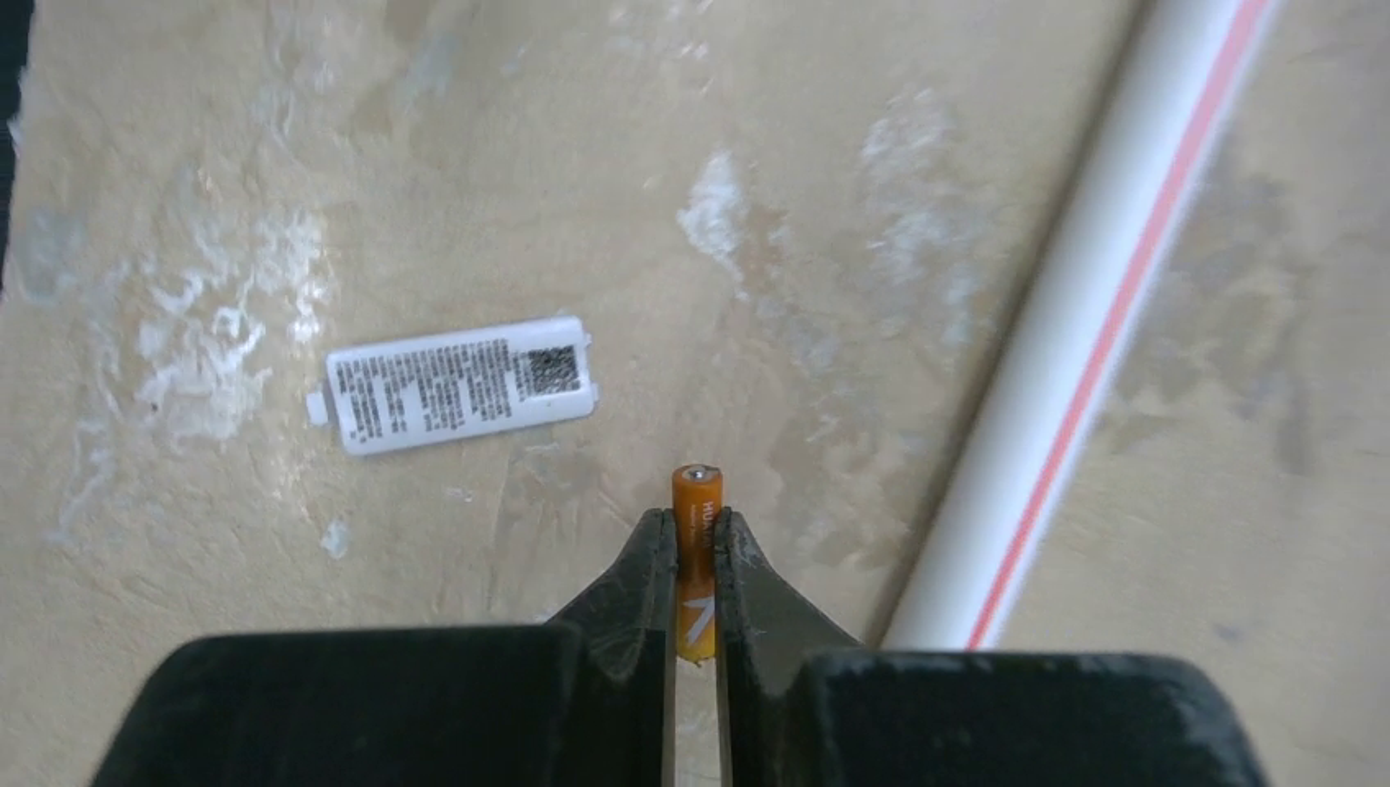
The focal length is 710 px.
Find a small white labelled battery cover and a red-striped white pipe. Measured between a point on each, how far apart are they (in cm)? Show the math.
Small white labelled battery cover: pixel (456, 384), depth: about 16.0 cm
Red-striped white pipe: pixel (1066, 328), depth: about 16.7 cm
Offset across the image: about 14.2 cm
Depth offset = 16.7 - 16.0 = 0.7 cm
Distance = sqrt(offset across the image^2 + depth offset^2) = sqrt(14.2^2 + 0.7^2) = 14.2 cm
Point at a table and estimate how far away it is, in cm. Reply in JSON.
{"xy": [410, 148], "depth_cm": 15.3}
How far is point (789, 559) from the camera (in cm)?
18.7
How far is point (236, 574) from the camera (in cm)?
16.2
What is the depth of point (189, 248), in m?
0.149
